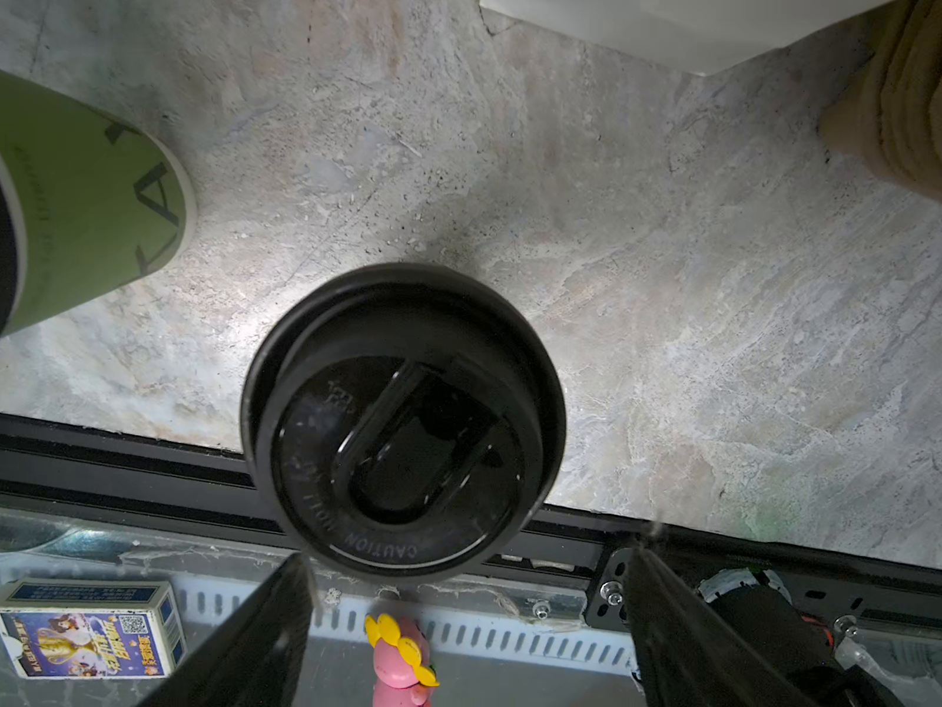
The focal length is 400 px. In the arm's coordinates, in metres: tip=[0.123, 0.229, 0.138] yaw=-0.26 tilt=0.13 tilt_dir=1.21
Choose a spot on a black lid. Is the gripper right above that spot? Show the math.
Black lid: pixel (402, 413)
Spot straight below the gripper: (463, 537)
Gap right in the picture ≈ -0.014 m
Gap up in the picture ≈ 0.036 m
Picture right, in the arm's axes = (cos(yaw), sin(yaw)) = (cos(-0.26), sin(-0.26)) = (0.966, -0.257)
Picture up, in the arm's axes = (-sin(yaw), cos(yaw)) = (0.257, 0.966)
Move = gap right * picture right + gap up * picture up = -0.014 * (0.966, -0.257) + 0.036 * (0.257, 0.966) = (-0.004, 0.038) m
Target = tip + move = (0.123, 0.229) + (-0.004, 0.038) = (0.119, 0.267) m
Length of the move = sqrt((-0.004)^2 + 0.038^2) = 0.038 m
Lined up (within 0.02 m)? 0.038 >= 0.02, so no
